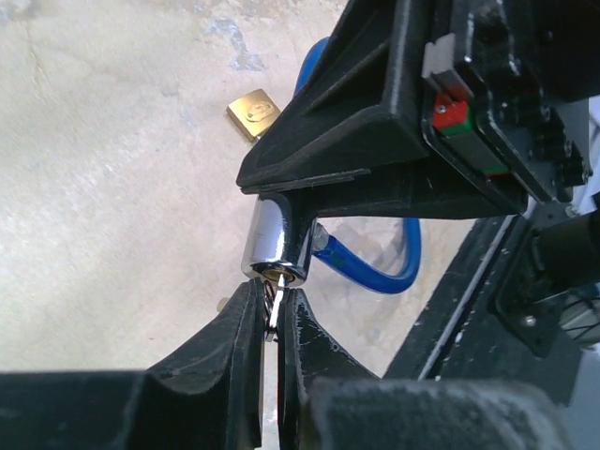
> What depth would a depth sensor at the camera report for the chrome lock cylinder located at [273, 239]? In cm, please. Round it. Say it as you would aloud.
fourteen centimetres
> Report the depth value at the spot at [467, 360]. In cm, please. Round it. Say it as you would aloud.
thirty-three centimetres
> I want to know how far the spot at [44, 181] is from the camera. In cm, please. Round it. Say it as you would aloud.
twenty-four centimetres
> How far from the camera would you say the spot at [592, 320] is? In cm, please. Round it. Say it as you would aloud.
thirty-nine centimetres
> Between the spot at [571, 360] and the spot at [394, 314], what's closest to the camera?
the spot at [394, 314]
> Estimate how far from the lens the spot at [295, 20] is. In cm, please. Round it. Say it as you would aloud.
thirty-eight centimetres
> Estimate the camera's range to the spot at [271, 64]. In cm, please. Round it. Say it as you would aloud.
thirty-five centimetres
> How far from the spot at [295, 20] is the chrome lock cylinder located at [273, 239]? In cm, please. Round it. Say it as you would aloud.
thirty-one centimetres
